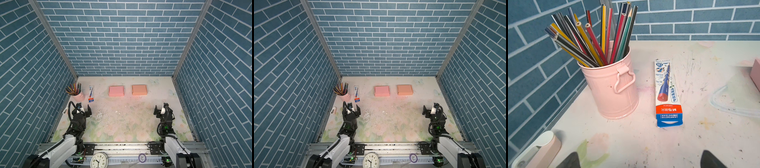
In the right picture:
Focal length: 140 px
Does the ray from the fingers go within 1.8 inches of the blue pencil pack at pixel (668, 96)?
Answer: no
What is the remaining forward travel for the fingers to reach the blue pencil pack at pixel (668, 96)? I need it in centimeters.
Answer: roughly 17.6 centimeters
